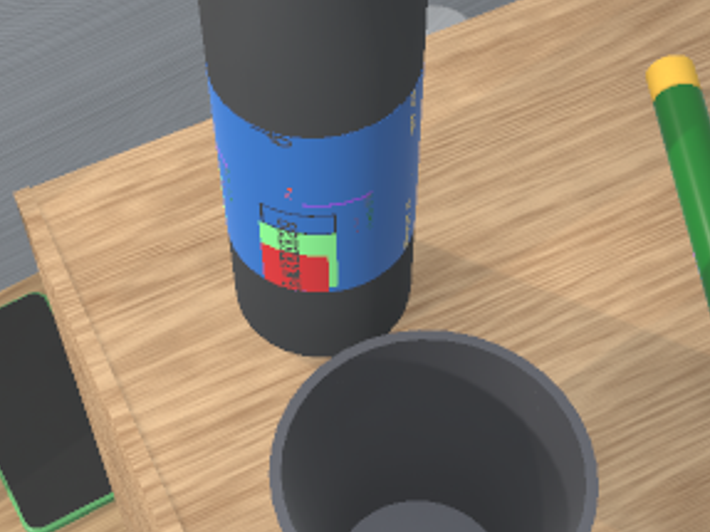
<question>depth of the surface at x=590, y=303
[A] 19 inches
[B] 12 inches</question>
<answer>[A] 19 inches</answer>
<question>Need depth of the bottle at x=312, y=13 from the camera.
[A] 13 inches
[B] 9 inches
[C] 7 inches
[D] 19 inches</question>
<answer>[A] 13 inches</answer>
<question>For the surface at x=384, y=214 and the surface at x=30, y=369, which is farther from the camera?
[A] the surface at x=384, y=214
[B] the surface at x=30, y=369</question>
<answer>[B] the surface at x=30, y=369</answer>
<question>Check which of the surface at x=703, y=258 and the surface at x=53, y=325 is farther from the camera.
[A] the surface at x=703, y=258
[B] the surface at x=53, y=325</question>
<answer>[B] the surface at x=53, y=325</answer>
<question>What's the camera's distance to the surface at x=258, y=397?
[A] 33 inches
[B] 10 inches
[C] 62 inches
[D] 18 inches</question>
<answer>[D] 18 inches</answer>
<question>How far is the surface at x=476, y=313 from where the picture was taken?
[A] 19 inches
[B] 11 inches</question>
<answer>[A] 19 inches</answer>
